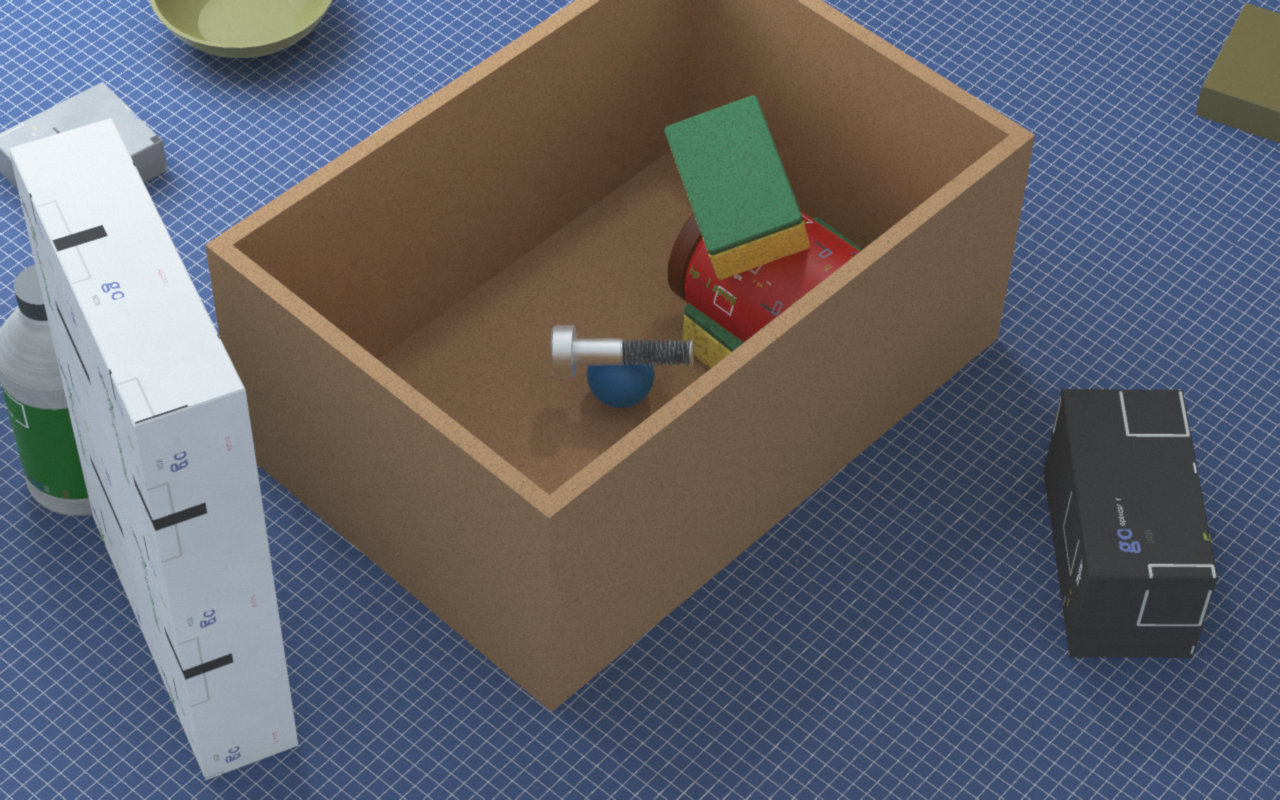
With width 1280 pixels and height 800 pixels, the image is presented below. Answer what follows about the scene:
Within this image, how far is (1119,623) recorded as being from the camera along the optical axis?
141.4cm

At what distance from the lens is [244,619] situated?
4.240 feet

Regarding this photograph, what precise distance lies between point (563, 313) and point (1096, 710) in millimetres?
406

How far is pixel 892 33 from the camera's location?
1766 millimetres

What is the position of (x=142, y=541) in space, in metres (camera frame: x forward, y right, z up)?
(1.282, -0.243, -0.069)

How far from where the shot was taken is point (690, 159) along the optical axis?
59.00 inches

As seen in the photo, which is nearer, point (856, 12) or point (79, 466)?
point (79, 466)

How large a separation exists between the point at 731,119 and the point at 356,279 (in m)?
0.233

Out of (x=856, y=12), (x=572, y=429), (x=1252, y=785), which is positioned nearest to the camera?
(x=1252, y=785)

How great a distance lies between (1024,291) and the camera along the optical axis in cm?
161.6

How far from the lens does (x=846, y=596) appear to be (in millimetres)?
1463

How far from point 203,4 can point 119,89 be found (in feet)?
0.302

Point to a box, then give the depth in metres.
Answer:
(160,443), 1.172 metres

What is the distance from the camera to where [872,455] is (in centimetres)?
152.9

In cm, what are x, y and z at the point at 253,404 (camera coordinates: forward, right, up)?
(147.0, -21.6, -0.3)

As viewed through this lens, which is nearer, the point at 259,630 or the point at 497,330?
the point at 259,630

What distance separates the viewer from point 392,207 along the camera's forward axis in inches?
58.56

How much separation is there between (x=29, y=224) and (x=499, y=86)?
0.316 metres

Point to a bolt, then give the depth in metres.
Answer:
(611, 352), 1.504 metres
